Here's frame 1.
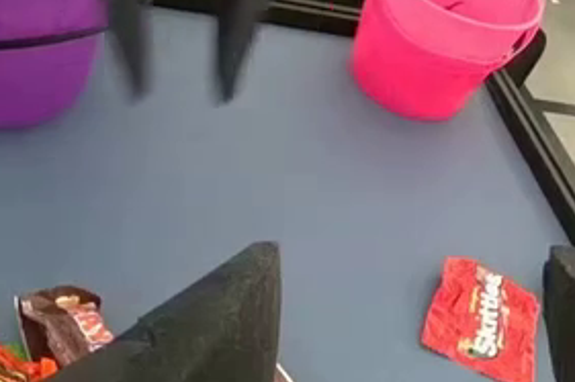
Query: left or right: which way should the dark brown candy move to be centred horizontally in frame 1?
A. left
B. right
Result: B.
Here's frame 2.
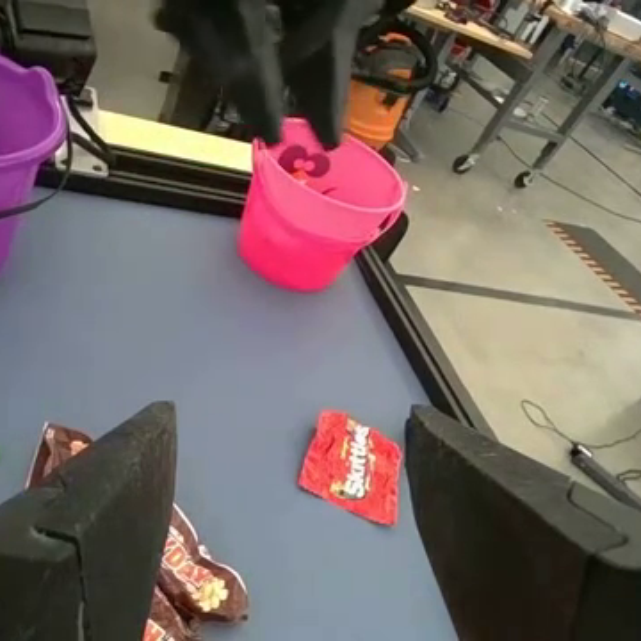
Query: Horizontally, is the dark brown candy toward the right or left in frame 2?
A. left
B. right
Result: A.
